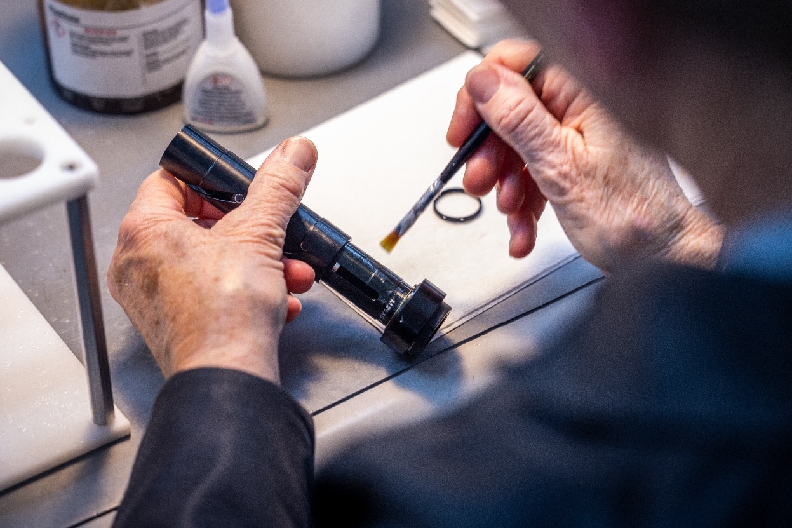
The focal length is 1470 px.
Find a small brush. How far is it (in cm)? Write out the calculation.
Pixel: (451, 168)
Opposite edges: (385, 250), (542, 52)
Size in pixels = √((542 - 385)² + (250 - 52)²) = 253 px
Actual size ≈ 13.7 cm
Distance = focal length × actual size / size in pixels = 1470 × 13.7 / 253 = 79.6 cm
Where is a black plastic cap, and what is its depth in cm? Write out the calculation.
Pixel: (416, 319)
Opposite edges: (396, 350), (438, 288)
Size in pixels = √((438 - 396)² + (350 - 288)²) = 75 px
Actual size ≈ 3.8 cm
Distance = focal length × actual size / size in pixels = 1470 × 3.8 / 75 = 74.5 cm
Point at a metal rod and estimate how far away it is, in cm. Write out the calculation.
Pixel: (91, 312)
Opposite edges: (78, 197), (105, 424)
Size in pixels = √((105 - 78)² + (424 - 197)²) = 229 px
Actual size ≈ 10.4 cm
Distance = focal length × actual size / size in pixels = 1470 × 10.4 / 229 = 66.8 cm
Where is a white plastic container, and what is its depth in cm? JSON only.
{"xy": [223, 72], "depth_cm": 86.7}
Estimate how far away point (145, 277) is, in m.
0.699
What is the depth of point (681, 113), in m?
0.527
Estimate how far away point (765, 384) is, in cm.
59.9
